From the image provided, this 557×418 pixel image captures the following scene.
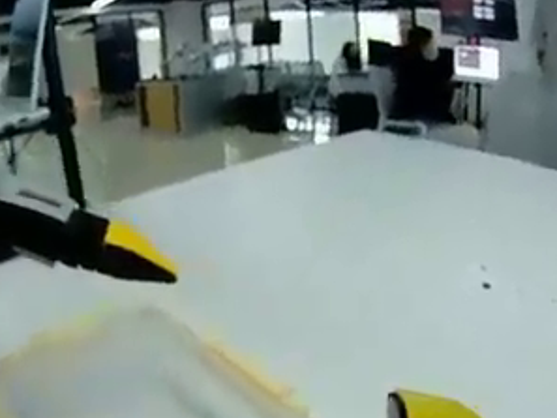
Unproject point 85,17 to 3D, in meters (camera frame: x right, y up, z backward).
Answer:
(-2.535, 2.713, -4.570)

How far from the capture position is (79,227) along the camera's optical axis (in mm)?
202

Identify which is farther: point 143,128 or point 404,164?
point 143,128

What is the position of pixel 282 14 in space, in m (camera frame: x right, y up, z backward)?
(0.172, 2.730, -5.150)

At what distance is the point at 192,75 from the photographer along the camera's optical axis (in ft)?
15.186

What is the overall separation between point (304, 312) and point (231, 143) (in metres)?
4.058

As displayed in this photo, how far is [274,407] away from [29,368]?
0.609 feet

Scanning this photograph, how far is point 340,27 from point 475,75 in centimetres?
281.8

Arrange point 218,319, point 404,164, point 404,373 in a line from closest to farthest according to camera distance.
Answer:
1. point 404,373
2. point 218,319
3. point 404,164

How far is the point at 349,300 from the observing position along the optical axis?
1.138 feet

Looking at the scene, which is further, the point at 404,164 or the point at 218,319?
the point at 404,164

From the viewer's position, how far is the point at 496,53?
259.6cm

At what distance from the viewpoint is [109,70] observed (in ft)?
16.390

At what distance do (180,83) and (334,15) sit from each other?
2352 millimetres

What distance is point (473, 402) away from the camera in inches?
8.98

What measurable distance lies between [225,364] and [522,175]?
0.731 metres

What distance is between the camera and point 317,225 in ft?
1.644

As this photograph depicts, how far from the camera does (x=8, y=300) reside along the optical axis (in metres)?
0.320

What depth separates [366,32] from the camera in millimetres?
4957

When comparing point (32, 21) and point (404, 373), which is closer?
point (404, 373)

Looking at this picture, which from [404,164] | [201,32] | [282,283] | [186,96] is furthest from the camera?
[201,32]

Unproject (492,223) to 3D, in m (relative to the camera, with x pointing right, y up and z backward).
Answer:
(0.302, -0.020, -0.497)

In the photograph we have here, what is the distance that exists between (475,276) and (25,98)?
26.73 inches
